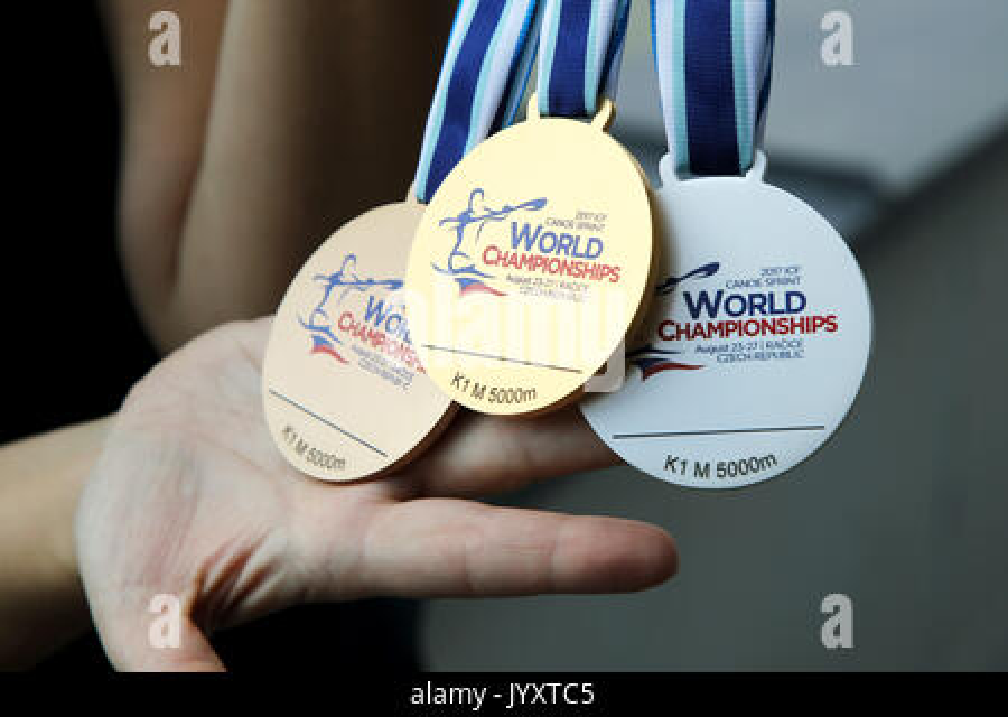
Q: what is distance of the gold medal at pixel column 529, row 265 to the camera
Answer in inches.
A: It's roughly 14.1 inches from the lens.
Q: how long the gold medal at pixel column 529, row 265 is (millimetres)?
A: around 76 millimetres
